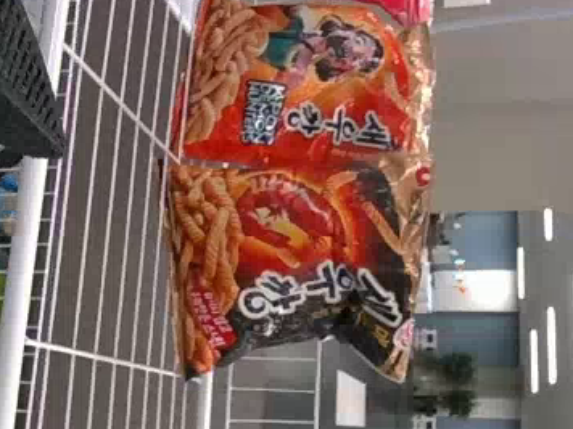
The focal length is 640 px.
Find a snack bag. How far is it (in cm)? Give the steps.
Position in the image: (292, 256)
Endpoints: (175, 262), (418, 269)
Size in pixels = √((418 − 175)² + (269 − 262)²) = 243 px
Actual size ≈ 17.5 cm
Depth = focal length × actual size ÷ size in pixels = 640 × 17.5 ÷ 243 = 46.1 cm
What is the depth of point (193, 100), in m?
0.508
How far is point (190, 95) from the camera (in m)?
0.512
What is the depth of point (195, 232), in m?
0.459
